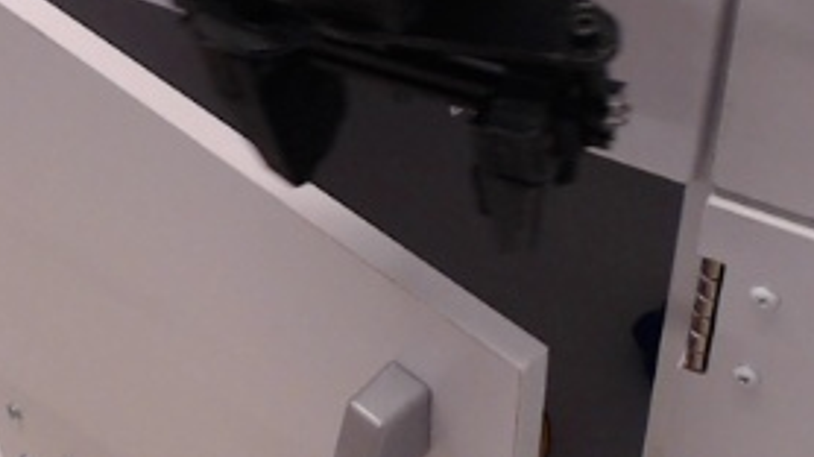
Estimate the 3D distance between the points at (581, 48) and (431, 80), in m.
0.04
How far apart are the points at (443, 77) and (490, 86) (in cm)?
1.0
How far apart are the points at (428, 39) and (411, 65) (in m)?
0.02
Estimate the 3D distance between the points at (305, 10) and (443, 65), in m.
0.03
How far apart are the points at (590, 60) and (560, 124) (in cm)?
2.4
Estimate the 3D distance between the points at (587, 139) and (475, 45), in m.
0.03
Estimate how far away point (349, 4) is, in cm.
33.9
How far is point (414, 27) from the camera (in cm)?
34.0
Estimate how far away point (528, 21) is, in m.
0.34
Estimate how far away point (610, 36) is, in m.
0.33
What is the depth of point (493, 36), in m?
0.33
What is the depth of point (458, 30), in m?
0.34
